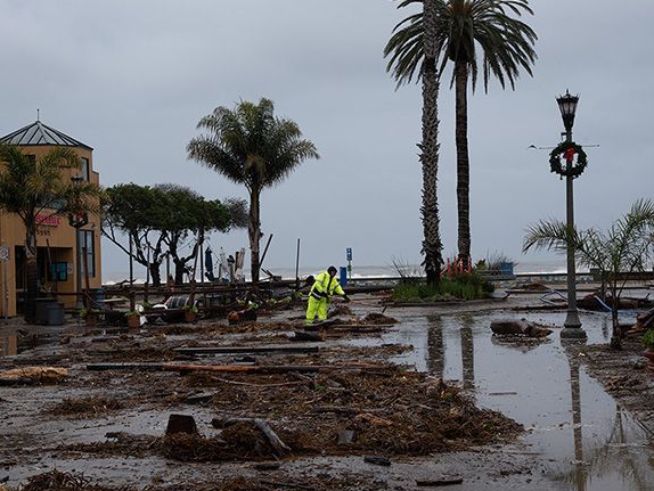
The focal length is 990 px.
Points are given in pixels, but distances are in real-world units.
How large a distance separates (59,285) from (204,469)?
40181mm

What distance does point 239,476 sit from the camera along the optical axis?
7.17 m

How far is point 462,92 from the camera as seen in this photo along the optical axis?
133 feet

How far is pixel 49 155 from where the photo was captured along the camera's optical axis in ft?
113

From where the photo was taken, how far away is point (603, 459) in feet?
26.1

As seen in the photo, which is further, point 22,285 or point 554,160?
point 22,285

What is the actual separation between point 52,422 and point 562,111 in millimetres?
11756

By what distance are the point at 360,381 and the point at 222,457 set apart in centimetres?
498

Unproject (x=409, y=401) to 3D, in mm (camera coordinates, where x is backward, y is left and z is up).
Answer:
(-10788, -900, -1700)

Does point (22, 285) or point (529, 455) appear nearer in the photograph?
point (529, 455)

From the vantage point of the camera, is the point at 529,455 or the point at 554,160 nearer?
the point at 529,455

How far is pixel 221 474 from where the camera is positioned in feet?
24.4

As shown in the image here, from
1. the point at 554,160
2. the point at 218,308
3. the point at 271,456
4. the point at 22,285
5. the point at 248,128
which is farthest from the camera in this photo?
the point at 248,128

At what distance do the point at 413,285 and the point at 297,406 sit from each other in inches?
923

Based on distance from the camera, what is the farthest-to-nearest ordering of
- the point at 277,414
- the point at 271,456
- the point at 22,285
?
the point at 22,285 → the point at 277,414 → the point at 271,456

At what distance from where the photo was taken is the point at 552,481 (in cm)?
725

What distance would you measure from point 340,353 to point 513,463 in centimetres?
972

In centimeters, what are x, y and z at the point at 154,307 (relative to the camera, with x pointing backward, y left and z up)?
(-3212, 560, -200)

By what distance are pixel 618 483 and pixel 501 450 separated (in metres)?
1.51

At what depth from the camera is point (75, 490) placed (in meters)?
6.61

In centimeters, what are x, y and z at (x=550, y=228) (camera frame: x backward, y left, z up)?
(-1719, -388, 30)

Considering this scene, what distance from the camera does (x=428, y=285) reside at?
1323 inches

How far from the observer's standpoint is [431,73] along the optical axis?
3410 centimetres
